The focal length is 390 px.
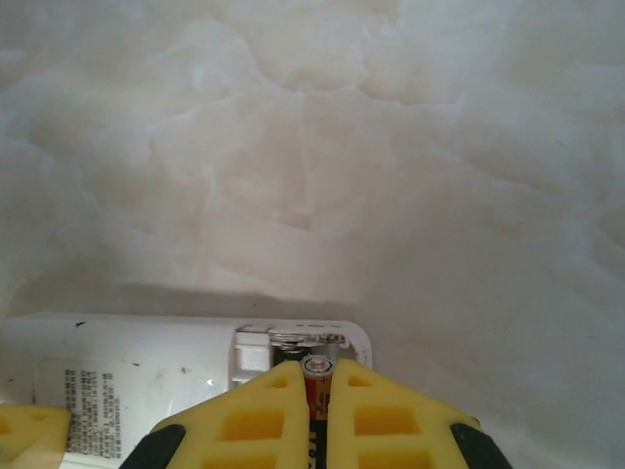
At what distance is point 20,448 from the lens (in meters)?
0.089

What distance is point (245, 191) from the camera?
0.122m

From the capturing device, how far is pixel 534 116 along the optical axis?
0.101 meters

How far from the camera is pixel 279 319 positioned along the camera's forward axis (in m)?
0.117

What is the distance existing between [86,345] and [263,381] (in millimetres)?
69

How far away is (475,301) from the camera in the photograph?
103mm

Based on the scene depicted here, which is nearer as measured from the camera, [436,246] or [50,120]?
[436,246]

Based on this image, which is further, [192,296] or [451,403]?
[192,296]

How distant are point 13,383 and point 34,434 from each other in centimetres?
3.7

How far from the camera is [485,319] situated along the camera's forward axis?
10.2cm

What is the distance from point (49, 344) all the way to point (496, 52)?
0.521 feet

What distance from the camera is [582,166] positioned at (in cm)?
9.8

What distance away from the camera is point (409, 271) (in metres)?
0.108

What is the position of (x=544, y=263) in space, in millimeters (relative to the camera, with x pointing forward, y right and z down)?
(99, 60, 6)

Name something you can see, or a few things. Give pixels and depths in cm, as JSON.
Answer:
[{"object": "remote control", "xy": [146, 357], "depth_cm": 10.9}]

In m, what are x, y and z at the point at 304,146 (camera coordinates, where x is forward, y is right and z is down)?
(0.117, -0.003, -0.028)

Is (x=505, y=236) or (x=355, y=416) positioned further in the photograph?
(x=505, y=236)

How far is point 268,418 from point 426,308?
5.5 cm
